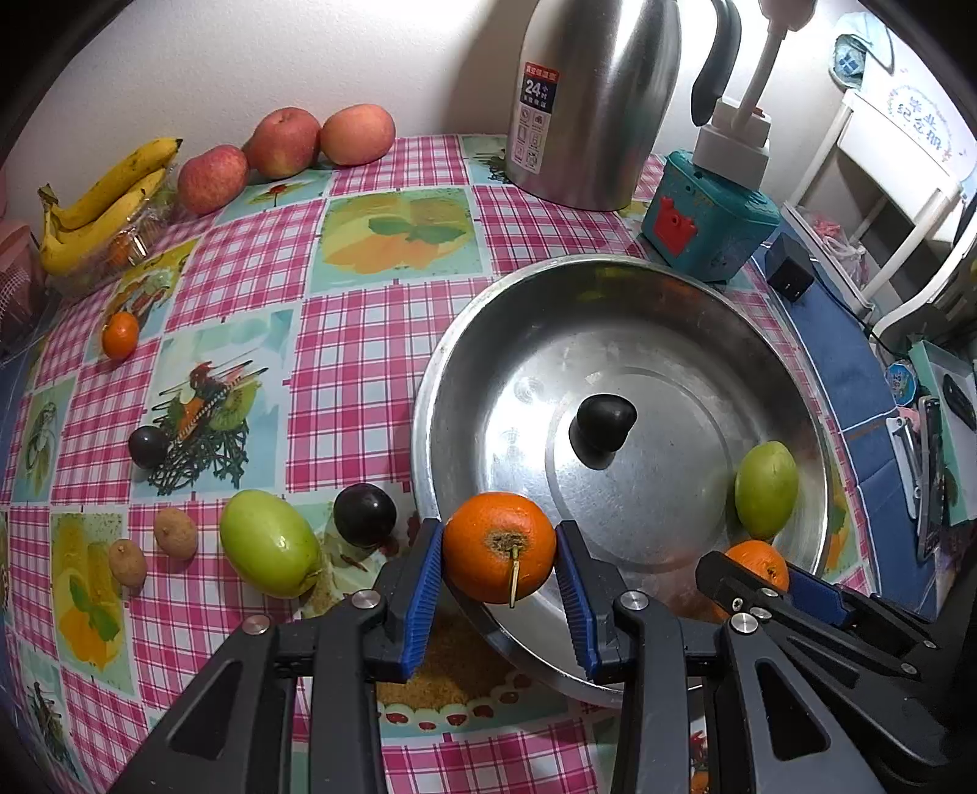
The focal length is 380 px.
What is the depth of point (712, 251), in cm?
21.1
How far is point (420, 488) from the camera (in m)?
0.136
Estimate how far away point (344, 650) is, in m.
0.061
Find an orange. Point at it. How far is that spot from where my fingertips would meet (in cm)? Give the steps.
Where the fingertips would meet: pixel (494, 527), depth ≈ 13.1 cm
Orange: pixel (493, 524), depth ≈ 10.6 cm
Ahead = object depth - fingertip depth = 10.6 - 13.1 = -2.5 cm
Right of the fingertips ≈ 0.0 cm
Down from the fingertips ≈ -0.7 cm
Straight-line distance = √(ahead² + right² + down²) = √((-2.5)² + 0.0² + (-0.7)²) = 2.6 cm
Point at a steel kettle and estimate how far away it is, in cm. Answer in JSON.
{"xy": [585, 133], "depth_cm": 21.1}
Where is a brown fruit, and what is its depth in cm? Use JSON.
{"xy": [181, 528], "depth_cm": 12.9}
